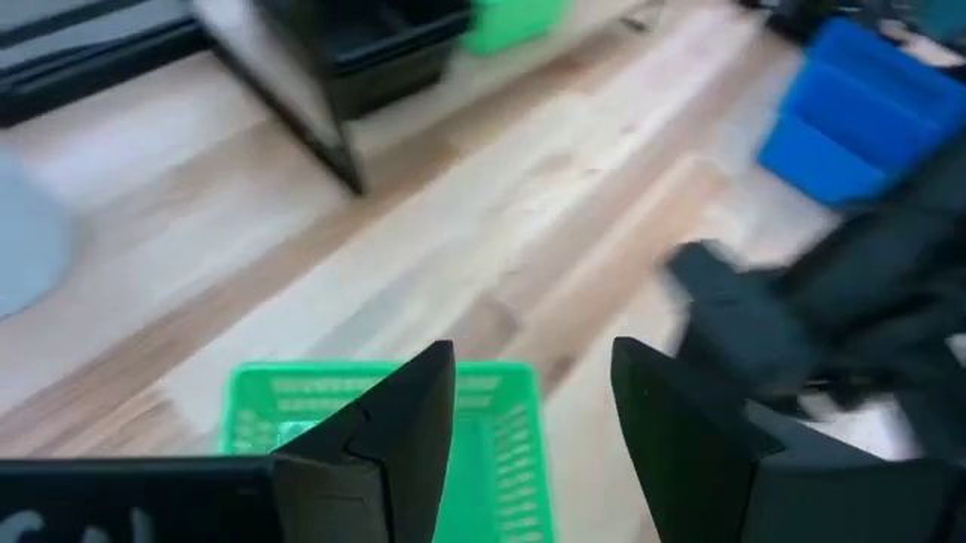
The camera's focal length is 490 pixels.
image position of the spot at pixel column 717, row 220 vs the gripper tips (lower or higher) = higher
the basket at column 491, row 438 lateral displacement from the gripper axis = left by 0.9 centimetres
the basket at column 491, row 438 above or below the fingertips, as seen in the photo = below
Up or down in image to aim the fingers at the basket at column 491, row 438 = down
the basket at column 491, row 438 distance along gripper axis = 14.9 centimetres
